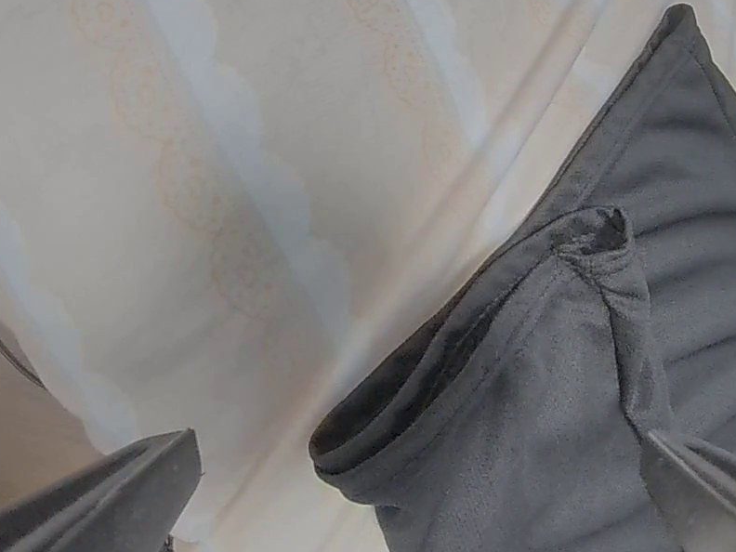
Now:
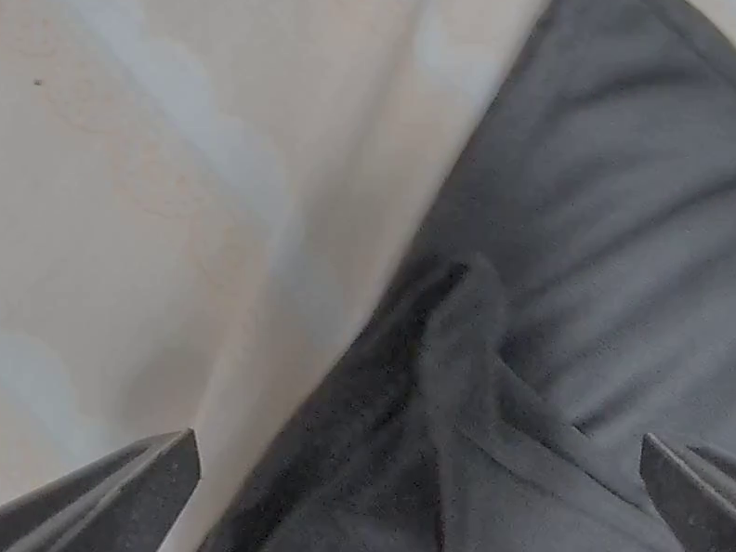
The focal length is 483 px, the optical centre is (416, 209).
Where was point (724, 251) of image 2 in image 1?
[717, 259]
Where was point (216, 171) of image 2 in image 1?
[446, 88]
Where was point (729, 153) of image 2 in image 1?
[732, 192]
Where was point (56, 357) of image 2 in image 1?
[300, 183]
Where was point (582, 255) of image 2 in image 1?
[640, 224]
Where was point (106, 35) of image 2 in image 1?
out of view
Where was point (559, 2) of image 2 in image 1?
[654, 55]
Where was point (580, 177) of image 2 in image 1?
[647, 173]
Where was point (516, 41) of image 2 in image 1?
[624, 72]
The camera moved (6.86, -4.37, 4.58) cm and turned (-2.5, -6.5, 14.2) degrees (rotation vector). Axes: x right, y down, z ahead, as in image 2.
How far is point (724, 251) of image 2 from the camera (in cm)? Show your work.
Same point in image 1: (717, 259)
Lens distortion: too large to triangulate
Depth ≈ 17.1 cm
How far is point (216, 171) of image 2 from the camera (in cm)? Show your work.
Same point in image 1: (446, 88)
Lens distortion: too large to triangulate
Depth ≈ 11.8 cm
